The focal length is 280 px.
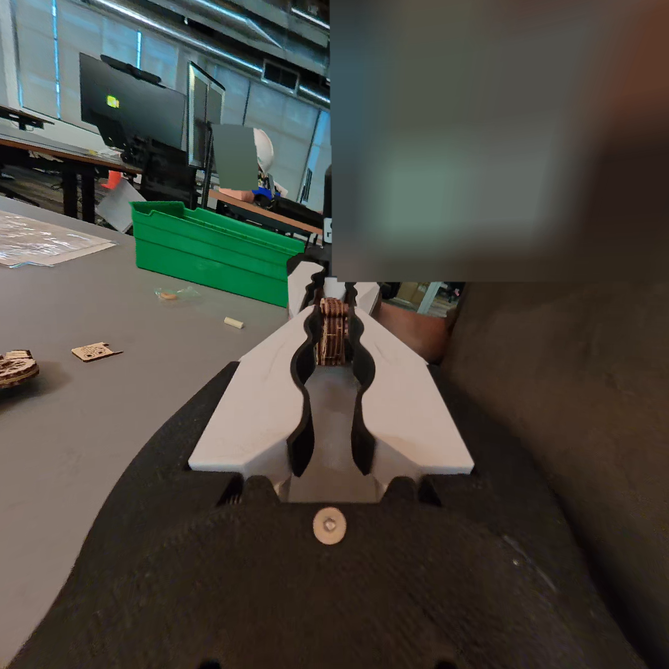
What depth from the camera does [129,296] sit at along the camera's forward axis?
0.381m

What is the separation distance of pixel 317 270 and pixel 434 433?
0.699ft

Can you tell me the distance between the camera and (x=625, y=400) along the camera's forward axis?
152 mm

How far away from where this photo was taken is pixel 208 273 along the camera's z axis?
0.491 m

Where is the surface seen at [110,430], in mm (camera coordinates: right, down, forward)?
(-160, 69, 201)

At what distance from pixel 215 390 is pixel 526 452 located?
20.3 centimetres

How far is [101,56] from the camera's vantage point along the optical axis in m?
4.278

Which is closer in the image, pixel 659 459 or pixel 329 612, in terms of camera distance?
pixel 329 612

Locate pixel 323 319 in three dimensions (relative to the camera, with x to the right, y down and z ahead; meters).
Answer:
(-0.006, -0.008, 0.151)

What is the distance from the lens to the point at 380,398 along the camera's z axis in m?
0.081

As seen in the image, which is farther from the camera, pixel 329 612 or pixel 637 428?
pixel 637 428

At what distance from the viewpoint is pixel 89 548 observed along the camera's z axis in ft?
0.169

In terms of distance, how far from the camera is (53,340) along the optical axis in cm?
26.2

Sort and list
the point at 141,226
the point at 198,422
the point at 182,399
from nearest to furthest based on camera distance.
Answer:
the point at 198,422, the point at 182,399, the point at 141,226

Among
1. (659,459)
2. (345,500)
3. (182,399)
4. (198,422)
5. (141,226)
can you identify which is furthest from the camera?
(141,226)

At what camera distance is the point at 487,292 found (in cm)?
29.0

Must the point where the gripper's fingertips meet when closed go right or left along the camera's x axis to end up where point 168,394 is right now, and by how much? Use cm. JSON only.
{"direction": "left", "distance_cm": 14.7}

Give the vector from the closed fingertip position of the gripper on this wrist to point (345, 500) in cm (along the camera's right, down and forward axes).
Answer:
(0.8, 14.0, 6.0)

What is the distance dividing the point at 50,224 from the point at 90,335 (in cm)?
42.4

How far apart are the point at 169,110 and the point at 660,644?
6.301 metres

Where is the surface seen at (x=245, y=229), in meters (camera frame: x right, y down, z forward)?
(-0.204, -0.239, 0.642)

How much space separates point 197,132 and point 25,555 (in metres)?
1.352

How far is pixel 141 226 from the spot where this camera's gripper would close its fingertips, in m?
0.448

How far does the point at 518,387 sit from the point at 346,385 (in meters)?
0.192

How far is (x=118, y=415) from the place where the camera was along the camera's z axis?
0.215m

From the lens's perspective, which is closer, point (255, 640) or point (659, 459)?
point (255, 640)

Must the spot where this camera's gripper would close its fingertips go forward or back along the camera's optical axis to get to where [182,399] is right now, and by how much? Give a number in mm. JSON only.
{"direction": "forward", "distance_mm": 97}
